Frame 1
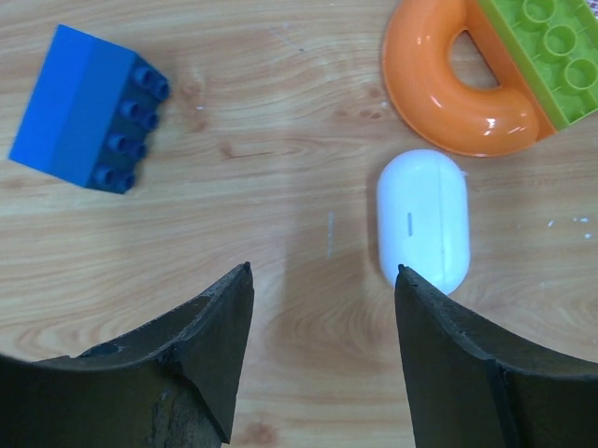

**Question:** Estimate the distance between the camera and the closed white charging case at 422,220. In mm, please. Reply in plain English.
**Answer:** 168 millimeters or so.

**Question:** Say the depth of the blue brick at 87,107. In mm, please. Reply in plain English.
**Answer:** Approximately 181 millimeters.

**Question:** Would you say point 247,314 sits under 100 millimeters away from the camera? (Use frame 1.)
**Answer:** No

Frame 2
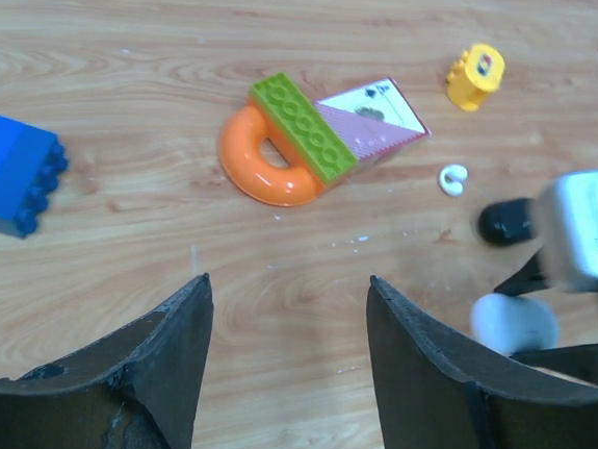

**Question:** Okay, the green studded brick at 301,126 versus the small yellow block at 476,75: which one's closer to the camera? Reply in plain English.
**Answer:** The green studded brick is closer to the camera.

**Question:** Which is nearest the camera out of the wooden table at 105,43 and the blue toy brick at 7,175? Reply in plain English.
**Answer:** The blue toy brick is nearer.

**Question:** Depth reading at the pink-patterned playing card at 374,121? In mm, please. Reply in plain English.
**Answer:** Maybe 379 millimeters.

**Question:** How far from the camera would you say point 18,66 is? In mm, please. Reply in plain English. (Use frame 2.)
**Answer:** 329 millimeters or so.

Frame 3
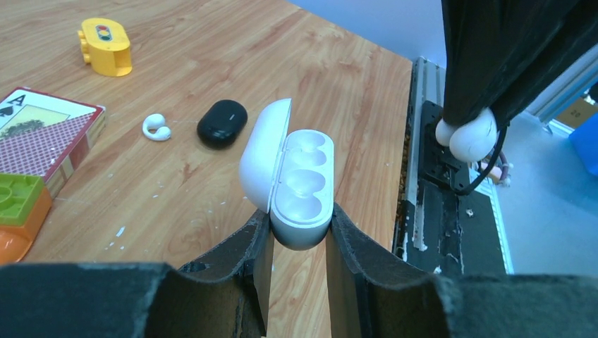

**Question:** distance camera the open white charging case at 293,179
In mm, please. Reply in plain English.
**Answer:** About 123 millimeters from the camera.

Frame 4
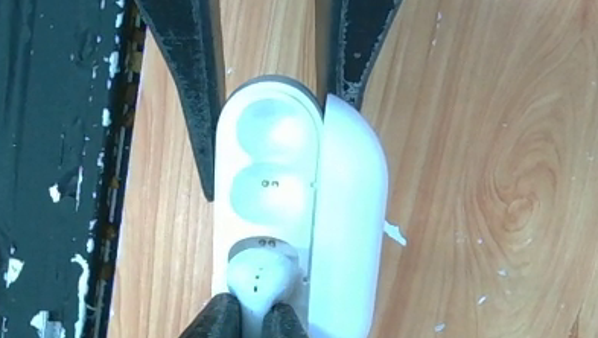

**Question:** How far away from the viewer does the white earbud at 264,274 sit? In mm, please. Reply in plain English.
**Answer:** I'd estimate 141 millimeters.

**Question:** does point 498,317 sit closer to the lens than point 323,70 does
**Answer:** No

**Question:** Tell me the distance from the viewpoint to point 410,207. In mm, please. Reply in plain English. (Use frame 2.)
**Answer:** 380 millimeters, roughly.

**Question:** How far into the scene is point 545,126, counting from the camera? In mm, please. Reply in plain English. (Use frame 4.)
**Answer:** It's roughly 261 millimeters from the lens.

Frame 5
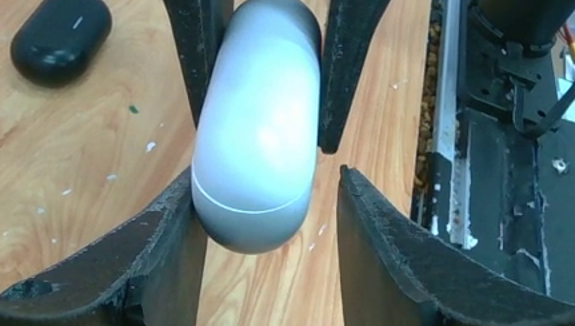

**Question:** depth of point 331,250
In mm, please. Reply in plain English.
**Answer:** Around 279 millimeters.

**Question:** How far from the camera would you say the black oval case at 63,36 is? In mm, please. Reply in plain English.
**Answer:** Around 283 millimeters.

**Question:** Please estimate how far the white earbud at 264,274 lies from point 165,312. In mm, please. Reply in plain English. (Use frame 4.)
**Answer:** 164 millimeters

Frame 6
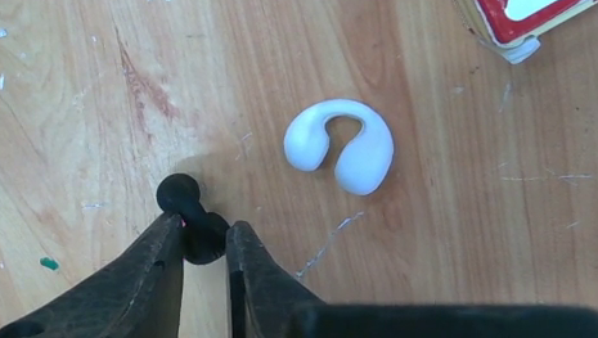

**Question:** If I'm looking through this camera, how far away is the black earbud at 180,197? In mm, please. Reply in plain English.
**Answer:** I'd say 153 millimeters.

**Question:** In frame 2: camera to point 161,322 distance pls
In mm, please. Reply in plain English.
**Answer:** About 102 millimeters.

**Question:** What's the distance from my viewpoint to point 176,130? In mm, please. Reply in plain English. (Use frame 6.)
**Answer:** About 154 millimeters.

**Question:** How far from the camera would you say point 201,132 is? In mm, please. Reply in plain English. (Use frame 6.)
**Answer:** Point 201,132 sits about 155 millimeters away.

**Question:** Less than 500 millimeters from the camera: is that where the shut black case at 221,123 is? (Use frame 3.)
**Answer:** Yes

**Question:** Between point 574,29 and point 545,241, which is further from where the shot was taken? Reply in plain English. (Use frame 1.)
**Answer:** It's point 545,241.

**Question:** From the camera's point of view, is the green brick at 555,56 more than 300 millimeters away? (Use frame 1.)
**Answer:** No

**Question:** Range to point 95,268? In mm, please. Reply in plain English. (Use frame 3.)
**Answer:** Roughly 32 millimeters from the viewpoint.

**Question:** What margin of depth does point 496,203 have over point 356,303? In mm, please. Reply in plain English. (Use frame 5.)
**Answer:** Close to 212 millimeters.

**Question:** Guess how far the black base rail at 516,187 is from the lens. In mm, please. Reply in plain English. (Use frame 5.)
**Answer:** It's 338 millimeters away.

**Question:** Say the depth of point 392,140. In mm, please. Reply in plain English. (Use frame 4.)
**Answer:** About 270 millimeters.

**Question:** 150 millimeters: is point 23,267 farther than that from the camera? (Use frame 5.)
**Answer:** Yes

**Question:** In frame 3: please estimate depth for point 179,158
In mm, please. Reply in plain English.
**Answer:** Somewhere near 280 millimeters.

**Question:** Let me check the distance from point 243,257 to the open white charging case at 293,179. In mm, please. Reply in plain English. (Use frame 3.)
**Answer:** Close to 47 millimeters.

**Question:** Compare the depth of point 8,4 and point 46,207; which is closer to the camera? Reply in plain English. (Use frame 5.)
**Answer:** Point 46,207 is closest.

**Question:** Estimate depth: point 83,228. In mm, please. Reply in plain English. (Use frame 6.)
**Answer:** The camera is 164 millimeters from point 83,228.

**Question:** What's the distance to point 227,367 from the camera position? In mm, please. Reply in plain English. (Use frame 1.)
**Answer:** Its depth is about 110 millimeters.

